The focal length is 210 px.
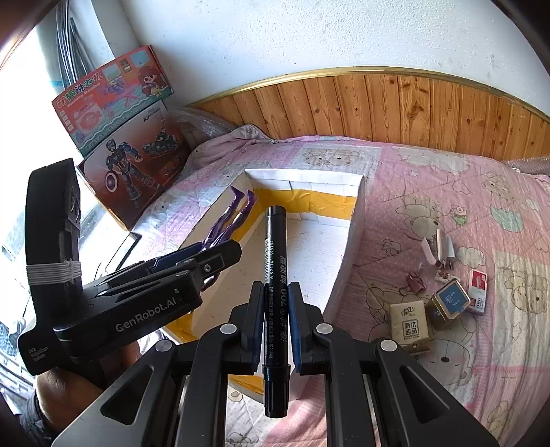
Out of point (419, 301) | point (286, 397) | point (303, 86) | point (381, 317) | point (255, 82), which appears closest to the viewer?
point (286, 397)

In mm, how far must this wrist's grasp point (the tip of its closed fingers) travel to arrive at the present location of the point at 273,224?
43

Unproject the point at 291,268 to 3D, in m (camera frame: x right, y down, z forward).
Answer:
(0.029, 0.061, 0.361)

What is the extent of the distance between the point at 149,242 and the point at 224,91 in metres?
0.58

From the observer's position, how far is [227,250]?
0.515ft

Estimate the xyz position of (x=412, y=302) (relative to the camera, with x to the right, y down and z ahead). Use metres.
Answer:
(0.187, 0.094, 0.232)

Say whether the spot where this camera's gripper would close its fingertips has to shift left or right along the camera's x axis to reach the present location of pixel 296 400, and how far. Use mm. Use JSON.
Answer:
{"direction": "right", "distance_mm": 28}

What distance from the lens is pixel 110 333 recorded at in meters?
0.07

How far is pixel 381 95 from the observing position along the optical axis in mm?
433

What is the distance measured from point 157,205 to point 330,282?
0.65 meters

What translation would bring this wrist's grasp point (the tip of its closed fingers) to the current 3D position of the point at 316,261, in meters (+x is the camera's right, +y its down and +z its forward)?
(0.069, 0.012, 0.225)

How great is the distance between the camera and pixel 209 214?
0.34 meters

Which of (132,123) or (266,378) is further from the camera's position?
(132,123)

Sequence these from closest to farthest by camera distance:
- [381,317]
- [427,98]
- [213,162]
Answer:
1. [381,317]
2. [427,98]
3. [213,162]

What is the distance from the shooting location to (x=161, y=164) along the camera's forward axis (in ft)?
2.42

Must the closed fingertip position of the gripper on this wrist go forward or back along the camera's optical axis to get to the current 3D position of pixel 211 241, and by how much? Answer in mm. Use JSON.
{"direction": "forward", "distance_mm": 46}

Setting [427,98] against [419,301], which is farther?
[427,98]

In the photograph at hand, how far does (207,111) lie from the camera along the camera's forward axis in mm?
730

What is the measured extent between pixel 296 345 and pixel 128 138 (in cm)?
84.7

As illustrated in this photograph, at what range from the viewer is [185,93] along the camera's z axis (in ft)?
2.28

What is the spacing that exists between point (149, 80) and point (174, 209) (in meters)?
0.59

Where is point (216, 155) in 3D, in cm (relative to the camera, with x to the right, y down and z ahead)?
(-21.7, -28.9, 73.2)

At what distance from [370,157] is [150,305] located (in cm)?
57.4

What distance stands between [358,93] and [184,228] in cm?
61.7

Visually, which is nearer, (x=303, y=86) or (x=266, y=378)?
(x=266, y=378)

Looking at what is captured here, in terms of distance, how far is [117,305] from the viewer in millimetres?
70

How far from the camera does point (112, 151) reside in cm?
54.3
